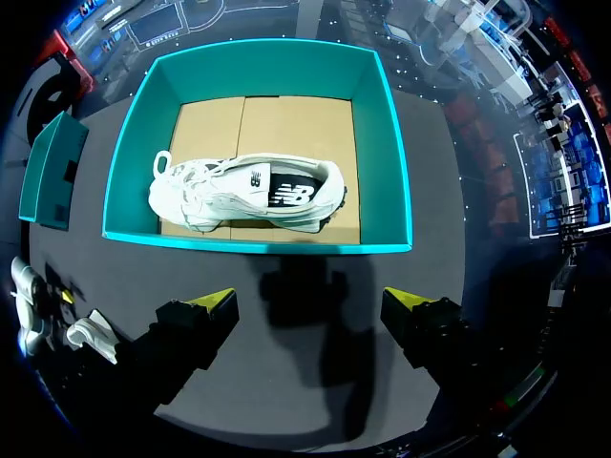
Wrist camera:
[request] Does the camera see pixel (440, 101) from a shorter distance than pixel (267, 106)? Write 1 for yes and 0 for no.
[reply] 0
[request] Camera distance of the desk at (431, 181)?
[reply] Around 370 mm.
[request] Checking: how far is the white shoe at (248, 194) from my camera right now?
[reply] 217 mm, roughly.
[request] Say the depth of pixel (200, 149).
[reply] Depth: 309 mm.
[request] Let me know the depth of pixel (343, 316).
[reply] Roughly 313 mm.
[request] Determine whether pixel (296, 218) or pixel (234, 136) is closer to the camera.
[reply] Pixel (296, 218) sits closer.
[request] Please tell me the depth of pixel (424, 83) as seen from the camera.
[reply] The camera is 414 mm from pixel (424, 83).
